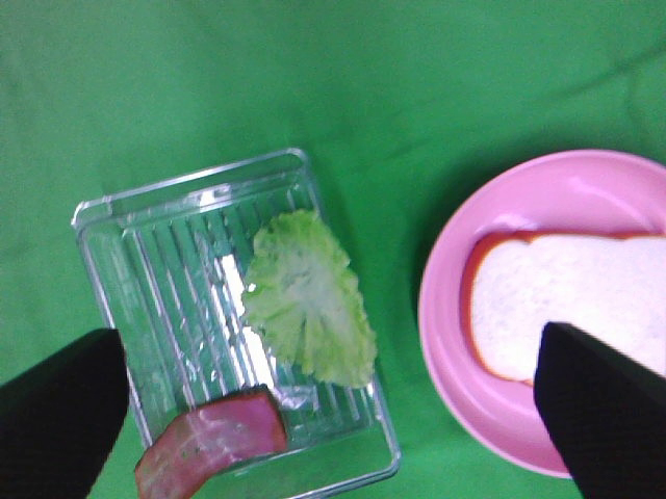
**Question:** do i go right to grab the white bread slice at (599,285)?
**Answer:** yes

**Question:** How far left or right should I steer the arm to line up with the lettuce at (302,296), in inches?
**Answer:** 0.6 in left

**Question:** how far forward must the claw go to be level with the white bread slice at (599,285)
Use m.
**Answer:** about 0.182 m

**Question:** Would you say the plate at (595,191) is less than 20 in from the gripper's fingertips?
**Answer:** yes

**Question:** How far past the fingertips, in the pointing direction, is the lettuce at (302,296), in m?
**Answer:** about 0.190 m

